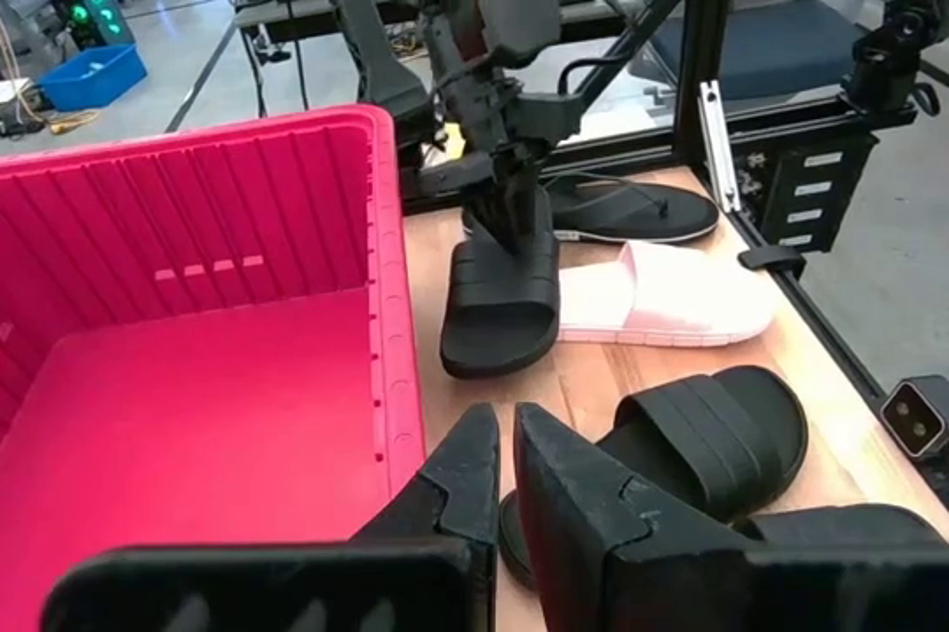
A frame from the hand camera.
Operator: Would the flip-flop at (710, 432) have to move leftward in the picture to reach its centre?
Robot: yes
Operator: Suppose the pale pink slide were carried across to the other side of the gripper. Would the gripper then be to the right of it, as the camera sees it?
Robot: yes
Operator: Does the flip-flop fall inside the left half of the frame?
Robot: no
